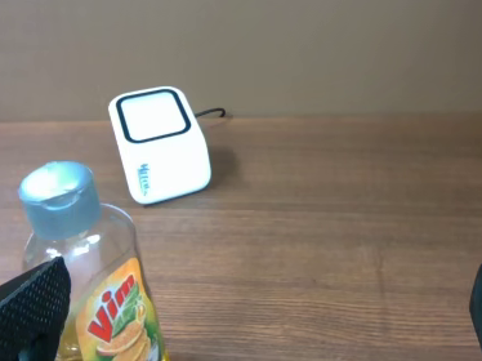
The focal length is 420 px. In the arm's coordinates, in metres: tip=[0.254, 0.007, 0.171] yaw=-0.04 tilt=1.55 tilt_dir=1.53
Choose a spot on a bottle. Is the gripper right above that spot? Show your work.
Bottle: at (84, 228)
Where the gripper would land: below the image
Error right in the image ≈ -0.087 m
Error up in the image ≈ 0.082 m
Image right, in the arm's axes = (cos(yaw), sin(yaw)) = (cos(-0.04), sin(-0.04)) = (0.999, -0.040)
Image up, in the arm's axes = (-sin(yaw), cos(yaw)) = (0.040, 0.999)
Move = error right × image right + error up × image up = -0.087 × (0.999, -0.040) + 0.082 × (0.040, 0.999) = (-0.084, 0.085) m
New position = tip + move = (0.254, 0.007) + (-0.084, 0.085) = (0.170, 0.092) m
Distance to move = √((-0.084)² + 0.085²) = 0.120 m
Lined up (within 0.02 m)? 0.120 ≥ 0.02, so no
